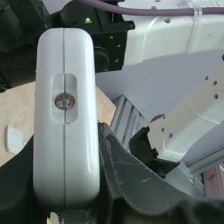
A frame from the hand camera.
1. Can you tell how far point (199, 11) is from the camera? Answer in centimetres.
approx. 36.2 centimetres
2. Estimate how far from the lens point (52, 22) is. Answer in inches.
approx. 14.0 inches
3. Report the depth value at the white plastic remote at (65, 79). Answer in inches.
approx. 3.5 inches
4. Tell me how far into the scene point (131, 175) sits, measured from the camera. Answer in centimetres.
approx. 9.8 centimetres
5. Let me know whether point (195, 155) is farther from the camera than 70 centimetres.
yes
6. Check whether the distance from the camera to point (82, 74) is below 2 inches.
no
